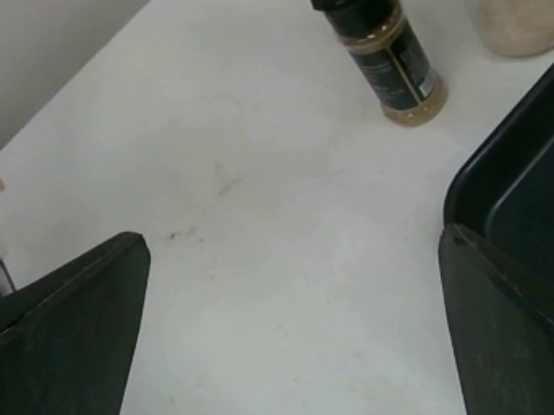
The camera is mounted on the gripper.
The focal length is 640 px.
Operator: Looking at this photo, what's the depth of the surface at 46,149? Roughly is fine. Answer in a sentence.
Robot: The distance between the lens and the surface at 46,149 is 59 cm.
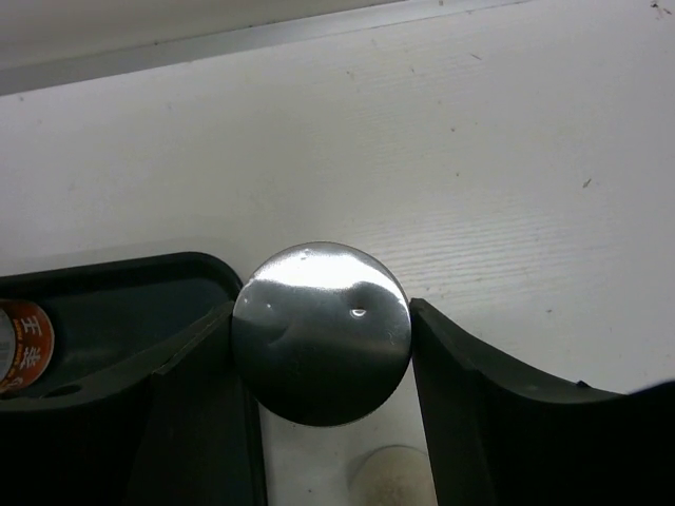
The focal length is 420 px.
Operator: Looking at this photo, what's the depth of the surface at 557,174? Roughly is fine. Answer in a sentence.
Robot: The distance between the lens and the surface at 557,174 is 28 cm.
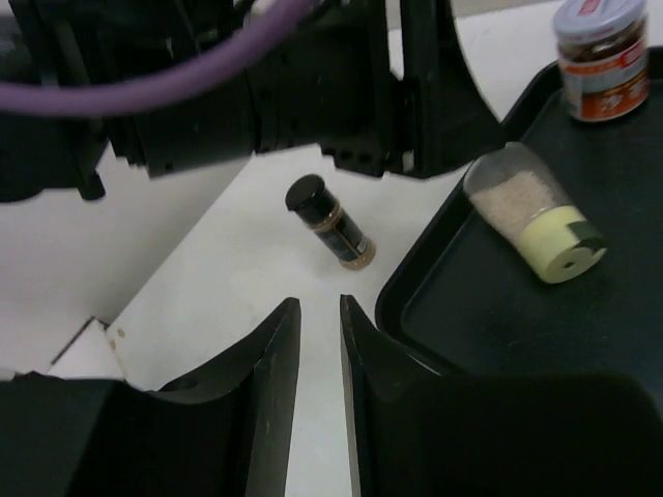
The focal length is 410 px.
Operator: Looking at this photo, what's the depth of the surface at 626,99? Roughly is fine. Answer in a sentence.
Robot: The distance between the lens and the surface at 626,99 is 34 cm.
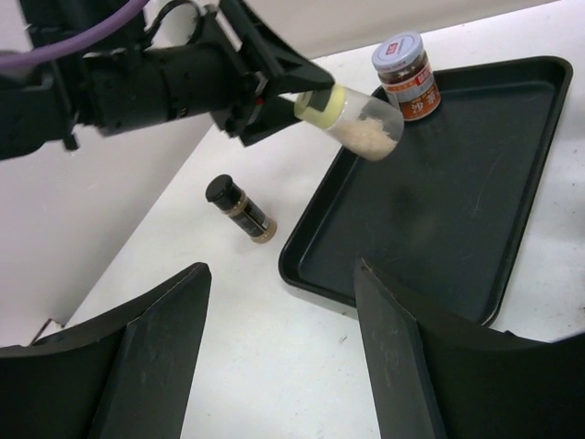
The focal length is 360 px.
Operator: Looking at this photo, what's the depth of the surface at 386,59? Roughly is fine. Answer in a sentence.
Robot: The distance between the lens and the surface at 386,59 is 43 cm.
